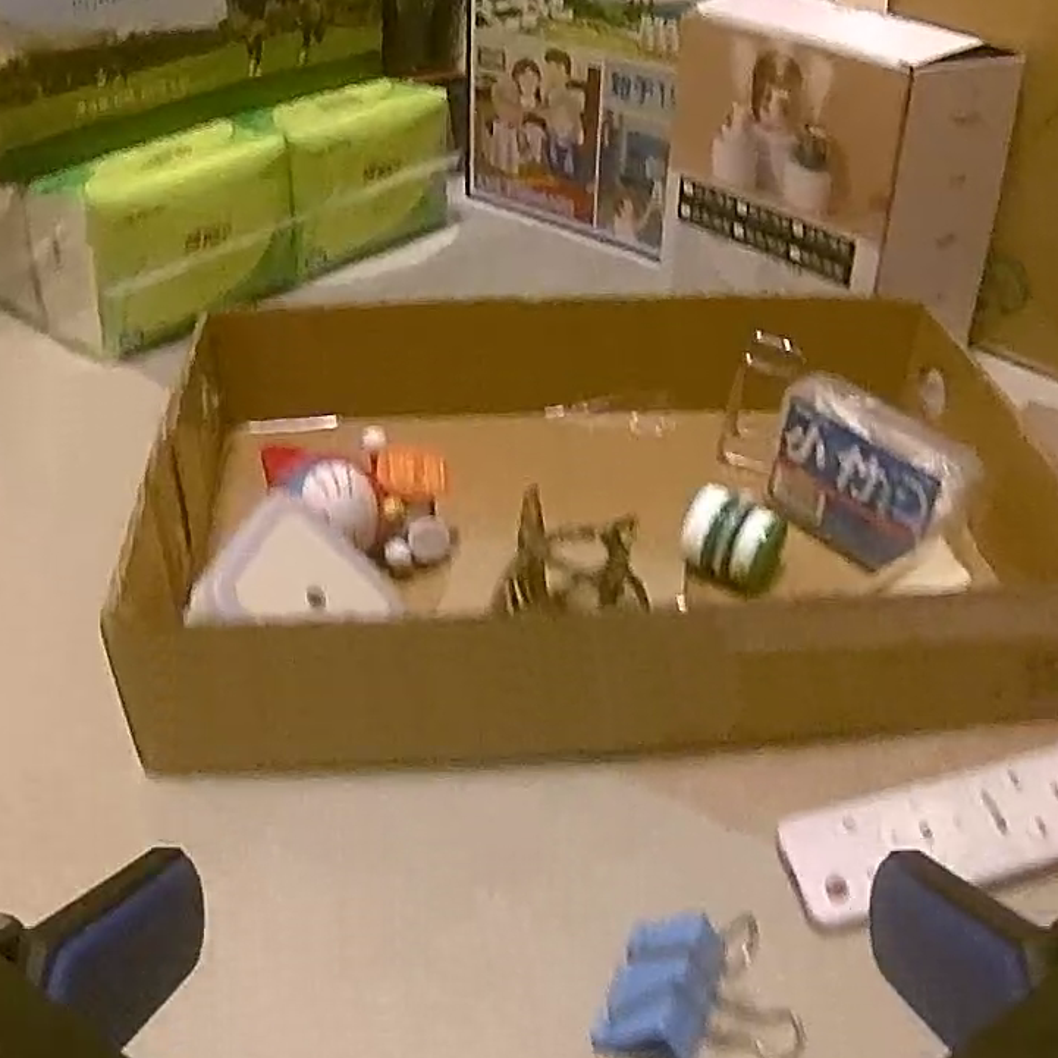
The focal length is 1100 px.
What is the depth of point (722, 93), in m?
0.493
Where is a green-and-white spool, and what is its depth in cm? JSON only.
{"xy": [731, 530], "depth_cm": 40.5}
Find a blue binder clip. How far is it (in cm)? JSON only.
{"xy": [655, 995], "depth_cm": 27.3}
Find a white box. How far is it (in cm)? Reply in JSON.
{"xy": [841, 134], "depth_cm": 45.7}
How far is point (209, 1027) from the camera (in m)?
0.272
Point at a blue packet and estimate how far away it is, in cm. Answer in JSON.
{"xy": [863, 489], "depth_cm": 41.7}
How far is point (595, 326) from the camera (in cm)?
48.2
